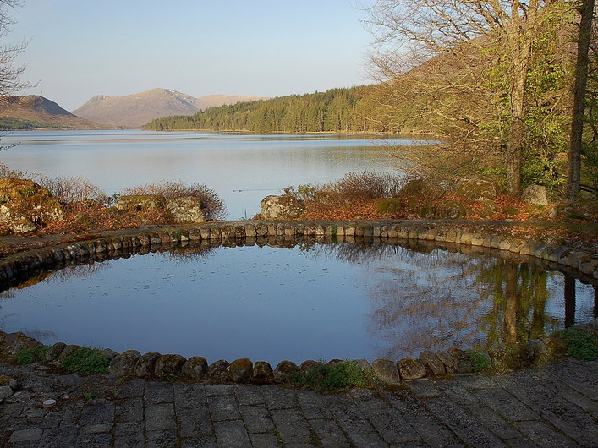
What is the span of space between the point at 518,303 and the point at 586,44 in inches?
350

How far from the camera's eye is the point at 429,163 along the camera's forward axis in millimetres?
17352

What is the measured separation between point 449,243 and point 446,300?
4.29 metres

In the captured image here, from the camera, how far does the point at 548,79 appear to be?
15.0 m

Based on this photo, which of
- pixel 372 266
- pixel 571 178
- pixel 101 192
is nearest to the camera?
pixel 372 266

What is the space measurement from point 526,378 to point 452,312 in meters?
2.55

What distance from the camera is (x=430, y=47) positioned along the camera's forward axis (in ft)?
49.9

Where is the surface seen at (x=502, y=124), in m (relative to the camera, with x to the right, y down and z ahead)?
(5.95, -2.90, 15.23)

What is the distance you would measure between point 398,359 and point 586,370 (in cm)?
185

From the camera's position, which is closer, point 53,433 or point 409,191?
point 53,433

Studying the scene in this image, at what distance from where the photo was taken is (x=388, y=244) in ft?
40.2

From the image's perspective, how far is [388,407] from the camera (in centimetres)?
440

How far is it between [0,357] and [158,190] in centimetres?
1150

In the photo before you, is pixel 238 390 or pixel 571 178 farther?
pixel 571 178

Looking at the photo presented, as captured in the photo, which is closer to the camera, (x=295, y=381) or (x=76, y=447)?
(x=76, y=447)

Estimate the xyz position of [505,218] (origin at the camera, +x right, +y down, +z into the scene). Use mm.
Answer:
(5408, -144, 13678)

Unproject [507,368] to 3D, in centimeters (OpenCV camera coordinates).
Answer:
(205, 142, 515)

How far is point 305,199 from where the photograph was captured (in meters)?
16.4

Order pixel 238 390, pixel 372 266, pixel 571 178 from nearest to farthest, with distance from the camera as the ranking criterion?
pixel 238 390 → pixel 372 266 → pixel 571 178

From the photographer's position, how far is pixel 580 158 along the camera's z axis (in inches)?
566

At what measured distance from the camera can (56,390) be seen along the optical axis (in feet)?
15.1

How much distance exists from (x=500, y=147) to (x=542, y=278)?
26.0 ft

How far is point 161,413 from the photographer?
13.8 feet
